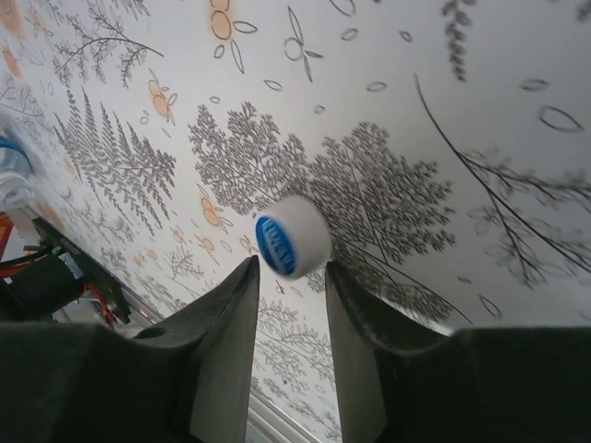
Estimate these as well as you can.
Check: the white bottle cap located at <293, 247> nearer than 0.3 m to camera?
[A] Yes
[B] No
[A] Yes
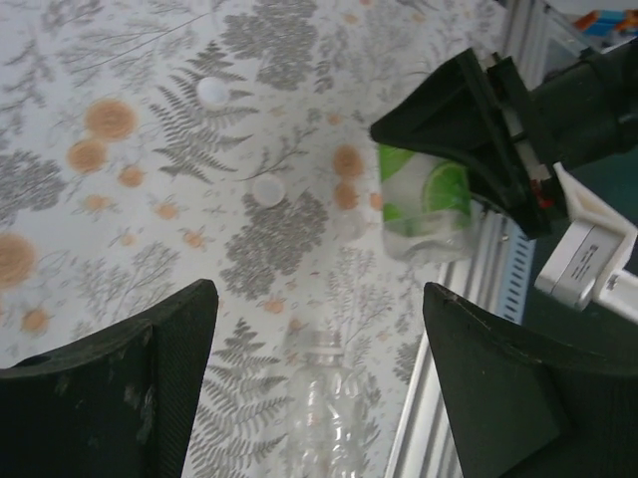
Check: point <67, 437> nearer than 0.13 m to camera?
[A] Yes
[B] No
[A] Yes
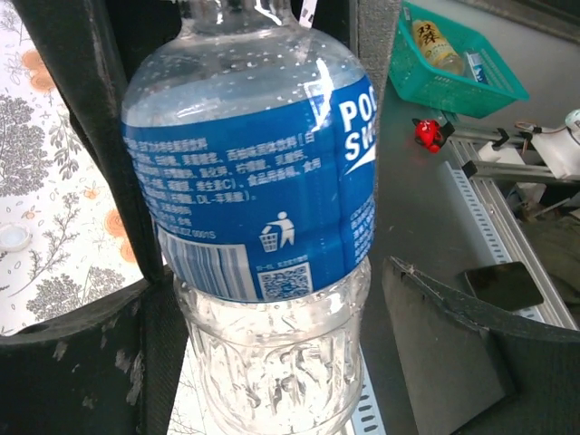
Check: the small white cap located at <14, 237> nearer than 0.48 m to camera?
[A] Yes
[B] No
[A] Yes
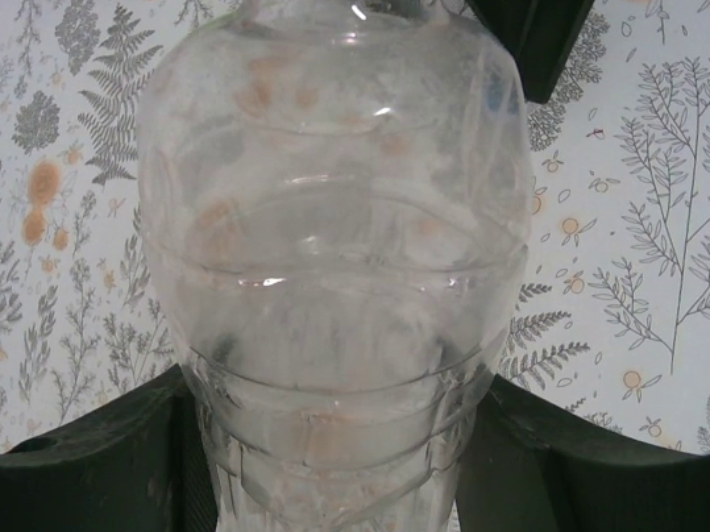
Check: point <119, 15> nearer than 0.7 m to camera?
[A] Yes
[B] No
[A] Yes
